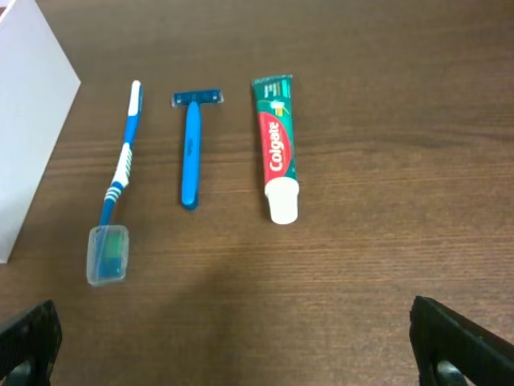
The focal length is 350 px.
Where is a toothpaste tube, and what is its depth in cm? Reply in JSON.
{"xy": [270, 87], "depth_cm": 28.4}
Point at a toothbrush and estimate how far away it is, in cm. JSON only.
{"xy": [120, 178], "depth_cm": 24.9}
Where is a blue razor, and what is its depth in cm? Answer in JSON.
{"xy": [190, 98], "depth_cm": 29.9}
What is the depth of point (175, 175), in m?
0.26
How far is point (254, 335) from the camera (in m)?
0.19
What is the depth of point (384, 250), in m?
0.21
